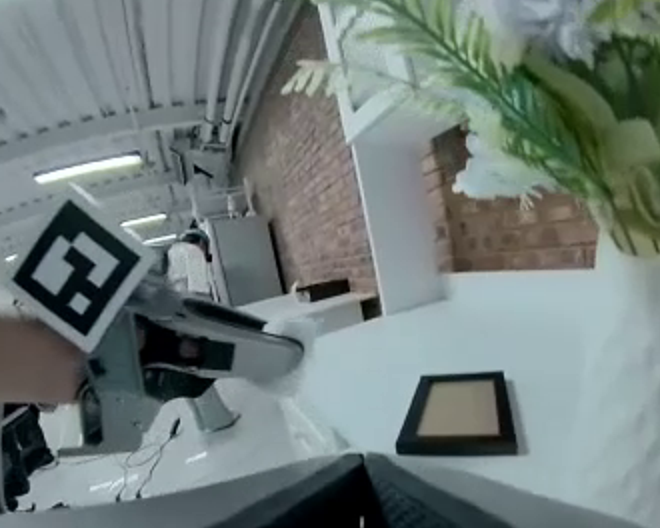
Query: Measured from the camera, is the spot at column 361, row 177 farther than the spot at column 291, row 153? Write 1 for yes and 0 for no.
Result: 0
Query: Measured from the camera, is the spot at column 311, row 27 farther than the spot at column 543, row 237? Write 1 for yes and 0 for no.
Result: 1
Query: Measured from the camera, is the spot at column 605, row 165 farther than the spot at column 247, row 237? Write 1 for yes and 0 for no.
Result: 0
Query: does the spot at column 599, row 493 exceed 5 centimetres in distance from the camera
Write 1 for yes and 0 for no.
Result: 1
